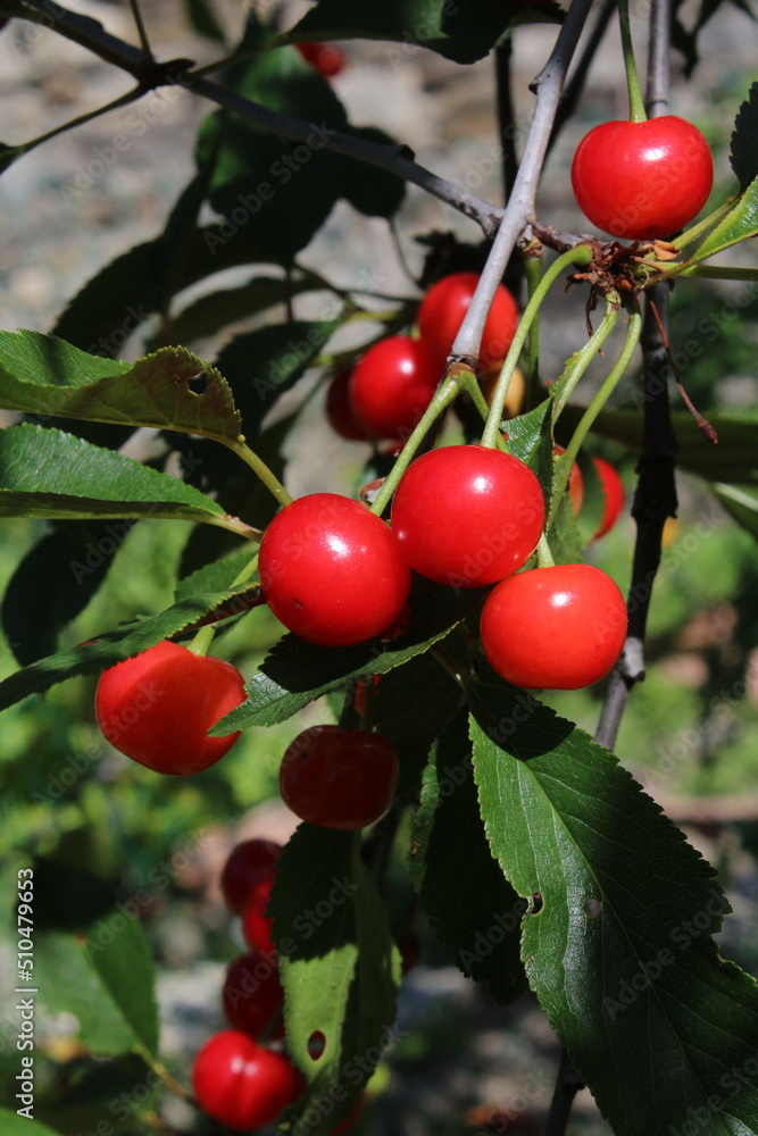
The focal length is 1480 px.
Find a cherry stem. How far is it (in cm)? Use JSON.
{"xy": [597, 407], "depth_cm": 18.7}
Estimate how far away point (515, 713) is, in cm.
18.9
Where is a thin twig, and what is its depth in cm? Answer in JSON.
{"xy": [646, 512], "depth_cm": 23.6}
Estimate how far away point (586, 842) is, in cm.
18.5
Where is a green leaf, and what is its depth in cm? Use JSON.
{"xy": [466, 873], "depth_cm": 20.0}
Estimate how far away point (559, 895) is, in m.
0.184
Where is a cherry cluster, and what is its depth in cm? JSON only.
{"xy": [415, 362], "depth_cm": 24.8}
